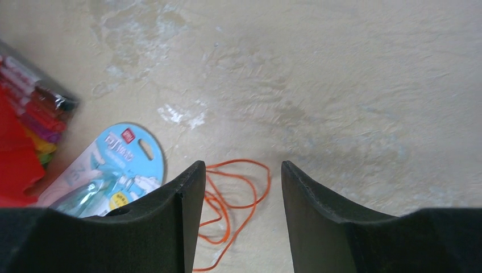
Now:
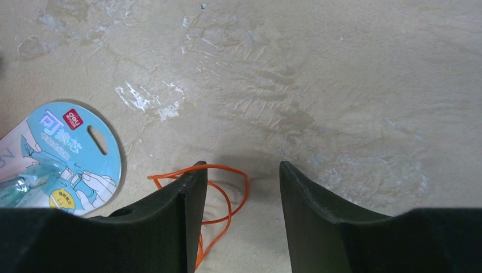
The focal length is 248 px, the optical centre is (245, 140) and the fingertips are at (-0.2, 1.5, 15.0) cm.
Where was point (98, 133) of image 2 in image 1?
[146, 144]
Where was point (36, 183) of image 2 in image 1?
[101, 187]
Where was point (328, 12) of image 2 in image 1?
[303, 35]
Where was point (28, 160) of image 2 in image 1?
[94, 172]
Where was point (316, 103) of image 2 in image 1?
[305, 100]
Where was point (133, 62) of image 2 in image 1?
[169, 89]
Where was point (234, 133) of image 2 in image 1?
[246, 130]
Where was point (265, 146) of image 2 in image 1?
[271, 138]
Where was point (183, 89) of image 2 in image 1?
[206, 103]
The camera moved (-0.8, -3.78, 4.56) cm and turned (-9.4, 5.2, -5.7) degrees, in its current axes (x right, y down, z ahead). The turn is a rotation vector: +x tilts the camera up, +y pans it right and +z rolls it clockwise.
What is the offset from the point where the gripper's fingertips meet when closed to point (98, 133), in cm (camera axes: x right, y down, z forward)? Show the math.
Match in image 1: (146, 144)
Lens distortion: small
Corrected for the turn = (146, 144) rotated by (9.4, -5.2, 5.7) degrees = (119, 91)
Shift in y = 91 - 133 = -42 px
Pixels from centre = 91 - 140 = -49 px
Depth = (focal length * move down - pixels from centre * move ahead) / shift = (248 * (-3.78) - (-49) * 4.56) / (-42) = (-937.44 - (-223.44)) / (-42) = -714 / (-42) = 17.0 cm
Right of the camera = (x - centre x) * depth / focal length = (98 - 245) * 17.0 / 248 = -10.1 cm
Down from the camera = (y - centre y) * depth / focal length = (133 - 140) * 17.0 / 248 = -0.5 cm
From the fingertips = (right, down, depth) - fingertips = (-10.1, -0.5, 17.0) - (-0.2, 1.5, 15.0) = (-9.9, -2.0, 2.0) cm
Would the fingertips close on that exact spot? no
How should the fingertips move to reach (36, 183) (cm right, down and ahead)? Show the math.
Match in image 1: (101, 187)
Lens distortion: small
Corrected for the turn = (101, 187) rotated by (9.4, -5.2, 5.7) degrees = (69, 131)
Shift in y = 131 - 183 = -52 px
Pixels from centre = 131 - 140 = -9 px
Depth = (focal length * move down - pixels from centre * move ahead) / shift = (248 * (-3.78) - (-9) * 4.56) / (-52) = (-937.44 - (-41.04)) / (-52) = -896.4 / (-52) = 17.2 cm
Right of the camera ~ -14.8 cm
Down from the camera ~ 3.1 cm
From the fingertips = (right, down, depth) - fingertips = (-14.8, 3.1, 17.2) - (-0.2, 1.5, 15.0) = (-14.6, 1.6, 2.2) cm
Would the fingertips close on that exact spot? no
